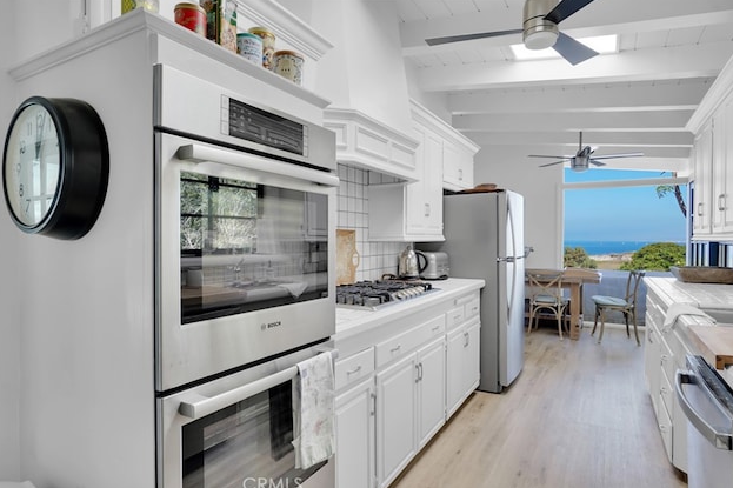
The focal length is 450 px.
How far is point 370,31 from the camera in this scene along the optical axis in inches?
106

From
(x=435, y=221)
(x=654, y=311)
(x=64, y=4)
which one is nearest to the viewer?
(x=64, y=4)

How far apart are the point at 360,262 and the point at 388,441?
1.31 meters

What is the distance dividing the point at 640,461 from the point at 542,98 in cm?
344

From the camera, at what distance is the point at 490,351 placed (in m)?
3.90

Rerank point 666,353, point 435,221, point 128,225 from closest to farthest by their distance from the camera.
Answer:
point 128,225 < point 666,353 < point 435,221

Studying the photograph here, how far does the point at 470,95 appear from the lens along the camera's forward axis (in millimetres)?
4881

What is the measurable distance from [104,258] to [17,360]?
525mm

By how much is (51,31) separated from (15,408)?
108 centimetres

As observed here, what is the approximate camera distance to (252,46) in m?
1.36

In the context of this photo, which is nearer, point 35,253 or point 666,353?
point 35,253

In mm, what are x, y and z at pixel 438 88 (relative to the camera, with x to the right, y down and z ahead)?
(664, -1437, 4199)

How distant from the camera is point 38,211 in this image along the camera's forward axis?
111cm

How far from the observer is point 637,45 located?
3529 millimetres

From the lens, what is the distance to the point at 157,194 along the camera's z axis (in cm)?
101

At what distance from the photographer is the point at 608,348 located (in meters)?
5.32

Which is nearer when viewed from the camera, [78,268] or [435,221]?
[78,268]

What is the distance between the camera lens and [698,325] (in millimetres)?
1856

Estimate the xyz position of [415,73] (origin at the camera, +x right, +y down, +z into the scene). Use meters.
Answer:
(0.45, -1.55, 4.13)

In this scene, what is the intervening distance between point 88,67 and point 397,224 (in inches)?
90.7

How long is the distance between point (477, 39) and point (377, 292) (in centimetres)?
155

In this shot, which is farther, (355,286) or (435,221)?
(435,221)

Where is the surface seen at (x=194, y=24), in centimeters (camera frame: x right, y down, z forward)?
(-44, -56, 116)
